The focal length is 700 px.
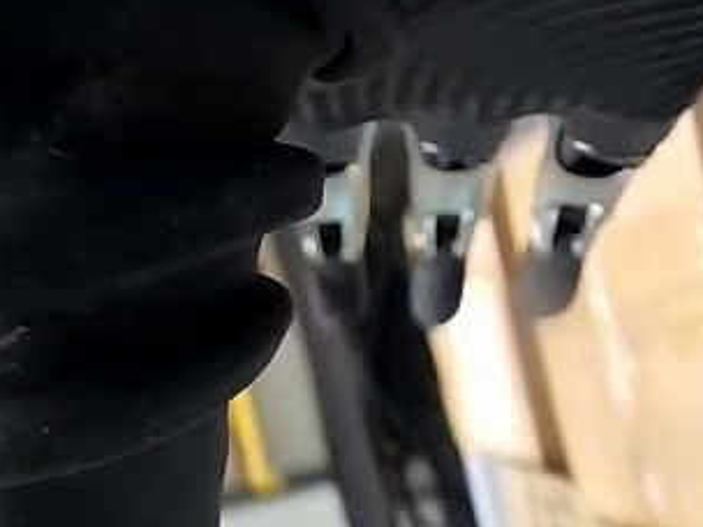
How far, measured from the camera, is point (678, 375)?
29.0cm

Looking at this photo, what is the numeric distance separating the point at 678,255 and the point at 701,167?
0.034 meters

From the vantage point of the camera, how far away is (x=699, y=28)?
0.079 m

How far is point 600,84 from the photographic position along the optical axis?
90 millimetres

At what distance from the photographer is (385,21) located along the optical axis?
7.3 centimetres

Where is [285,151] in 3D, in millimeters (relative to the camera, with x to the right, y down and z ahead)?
(-6, -10, 70)

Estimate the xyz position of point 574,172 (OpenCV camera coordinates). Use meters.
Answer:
(0.038, -0.015, 0.122)

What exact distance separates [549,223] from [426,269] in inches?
1.34

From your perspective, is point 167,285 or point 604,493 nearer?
point 167,285

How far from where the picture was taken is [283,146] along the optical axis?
0.071 metres

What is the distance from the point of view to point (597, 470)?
1.130ft

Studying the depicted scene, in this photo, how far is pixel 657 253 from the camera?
0.971 feet

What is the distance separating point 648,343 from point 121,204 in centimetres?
29.1

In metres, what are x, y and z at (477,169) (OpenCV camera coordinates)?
(0.023, -0.016, 0.130)

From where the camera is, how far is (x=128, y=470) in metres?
0.059

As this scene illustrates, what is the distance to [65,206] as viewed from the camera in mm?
52

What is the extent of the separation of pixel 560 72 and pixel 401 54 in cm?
1.9

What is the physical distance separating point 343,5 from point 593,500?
1.135 feet

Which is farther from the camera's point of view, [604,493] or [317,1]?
[604,493]
